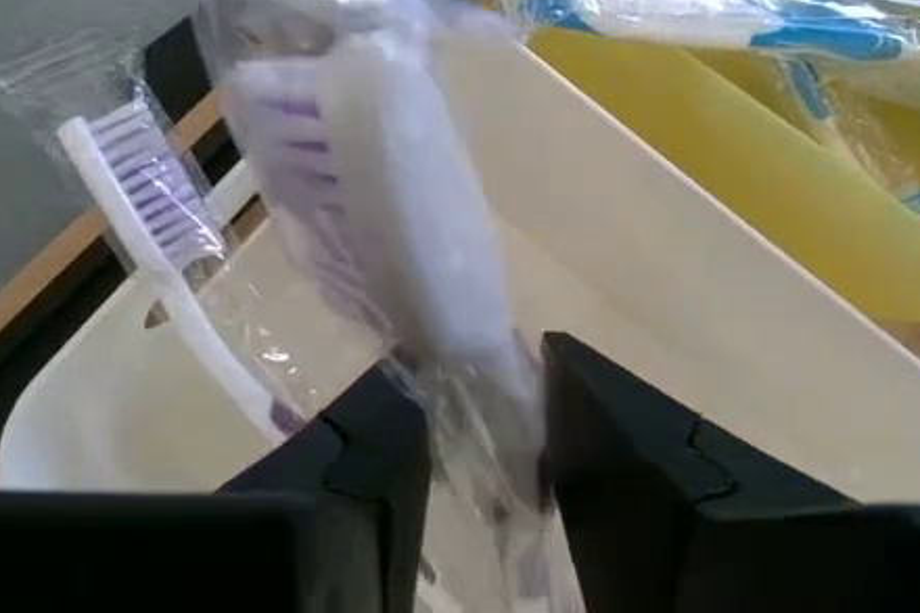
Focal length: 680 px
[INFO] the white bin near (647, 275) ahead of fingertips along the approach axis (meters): 0.072
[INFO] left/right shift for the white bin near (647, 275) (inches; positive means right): 2.0
